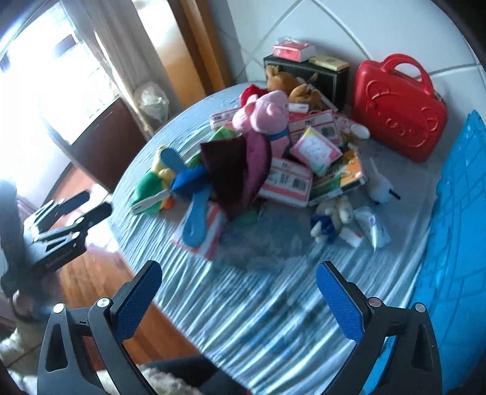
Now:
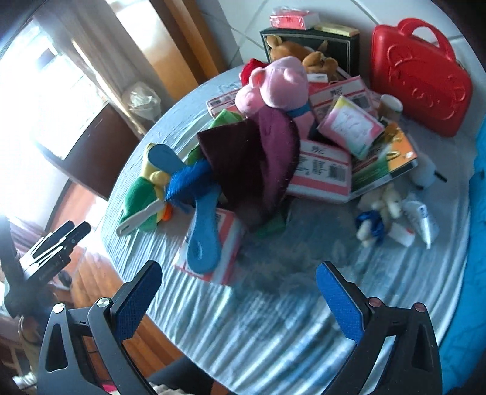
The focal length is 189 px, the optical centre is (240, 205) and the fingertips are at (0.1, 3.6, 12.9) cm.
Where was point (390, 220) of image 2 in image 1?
[340, 224]
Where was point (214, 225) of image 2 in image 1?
[204, 214]
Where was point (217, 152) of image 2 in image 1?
[214, 159]
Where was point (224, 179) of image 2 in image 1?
[216, 181]
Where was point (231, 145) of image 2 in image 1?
[225, 156]
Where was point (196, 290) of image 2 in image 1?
[185, 262]
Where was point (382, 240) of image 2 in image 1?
[333, 239]
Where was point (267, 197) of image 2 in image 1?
[244, 197]
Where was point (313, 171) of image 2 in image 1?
[280, 181]
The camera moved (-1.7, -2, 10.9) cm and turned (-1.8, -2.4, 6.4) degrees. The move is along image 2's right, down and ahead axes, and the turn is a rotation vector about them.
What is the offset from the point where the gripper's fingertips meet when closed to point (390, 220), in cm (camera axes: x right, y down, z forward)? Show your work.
Same point in image 1: (340, 224)
Lens distortion: too large to triangulate
Estimated depth ≈ 22.9 cm
Right of the camera ≈ 23.9 cm
Down from the camera ≈ 2.4 cm
Offset = (right, down, depth) - fingertips = (23.9, 2.4, 22.9) - (0.1, 3.6, 12.9) = (23.8, -1.2, 10.0) cm
Would closing now pinch that exact spot? no
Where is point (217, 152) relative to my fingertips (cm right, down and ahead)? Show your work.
Same point in image 1: (214, 159)
Lens distortion: small
With the camera's turn undone = (214, 159) rotated by (1.8, 2.4, -6.4) degrees = (217, 156)
Parallax in y = 156 - 152 = 4 px, too small to triangulate
Estimated depth ≈ 30.7 cm
Right of the camera ≈ -3.8 cm
Down from the camera ≈ -9.1 cm
Offset = (right, down, depth) - fingertips = (-3.8, -9.1, 30.7) - (0.1, 3.6, 12.9) = (-3.9, -12.7, 17.8) cm
Would closing now pinch that exact spot? no
